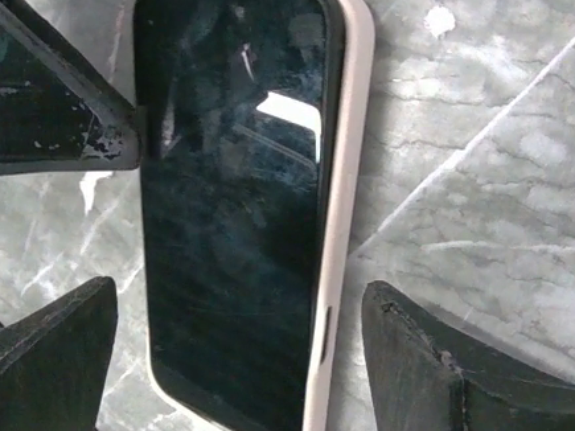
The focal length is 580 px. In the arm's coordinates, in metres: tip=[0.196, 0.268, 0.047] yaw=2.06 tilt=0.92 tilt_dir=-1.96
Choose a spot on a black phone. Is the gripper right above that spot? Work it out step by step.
Black phone: pixel (253, 49)
Where the gripper would land: (285, 274)
Gap right in the picture ≈ -0.009 m
Gap up in the picture ≈ 0.062 m
Picture right, in the arm's axes = (cos(yaw), sin(yaw)) = (cos(2.06), sin(2.06)) = (-0.470, 0.883)
Picture up, in the arm's axes = (-sin(yaw), cos(yaw)) = (-0.883, -0.470)
Move = gap right · picture right + gap up · picture up = -0.009 · (-0.470, 0.883) + 0.062 · (-0.883, -0.470) = (-0.051, -0.037) m
Target = tip + move = (0.196, 0.268) + (-0.051, -0.037) = (0.145, 0.231) m
Length of the move = √((-0.051)² + (-0.037)²) = 0.063 m
Lined up (within 0.02 m)? 0.063 ≥ 0.02, so no
